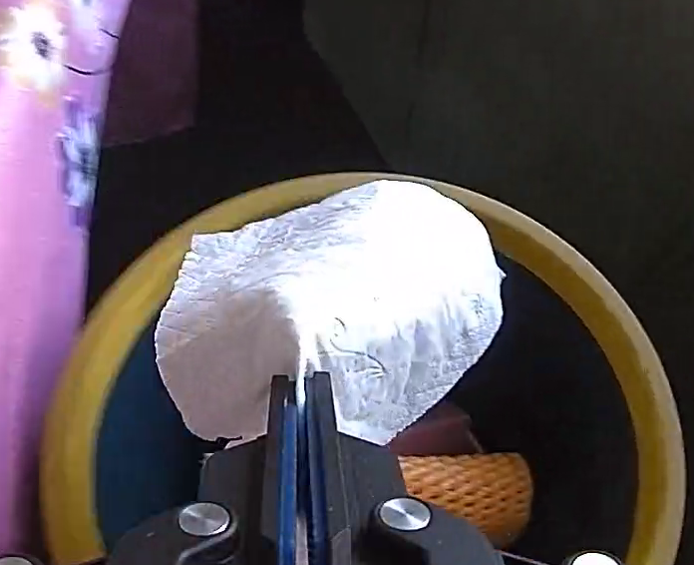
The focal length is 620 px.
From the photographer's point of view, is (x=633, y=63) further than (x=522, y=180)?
No

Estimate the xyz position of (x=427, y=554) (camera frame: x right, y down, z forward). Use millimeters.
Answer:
(11, 35, 73)

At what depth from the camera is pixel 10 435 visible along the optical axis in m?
0.18

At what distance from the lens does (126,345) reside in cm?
21.2

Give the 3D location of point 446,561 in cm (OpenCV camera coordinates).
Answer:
(1.3, 3.5, 7.1)

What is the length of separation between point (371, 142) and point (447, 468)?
0.83 meters

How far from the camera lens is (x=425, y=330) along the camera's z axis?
0.482 ft

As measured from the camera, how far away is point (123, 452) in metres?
0.22

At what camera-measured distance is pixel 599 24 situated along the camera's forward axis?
43.0cm

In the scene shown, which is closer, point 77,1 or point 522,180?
point 77,1

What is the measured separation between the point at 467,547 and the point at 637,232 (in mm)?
478

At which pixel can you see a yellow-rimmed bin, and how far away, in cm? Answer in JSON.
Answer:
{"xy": [657, 390], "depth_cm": 21.0}

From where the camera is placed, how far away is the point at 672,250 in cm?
44.9

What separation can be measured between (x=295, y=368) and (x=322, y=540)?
0.163 ft

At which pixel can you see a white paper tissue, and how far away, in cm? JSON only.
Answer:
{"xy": [343, 290], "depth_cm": 13.9}

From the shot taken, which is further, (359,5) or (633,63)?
(359,5)

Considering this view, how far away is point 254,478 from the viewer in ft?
0.31

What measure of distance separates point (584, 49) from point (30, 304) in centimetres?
45.5

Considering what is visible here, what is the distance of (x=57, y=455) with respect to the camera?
181 mm
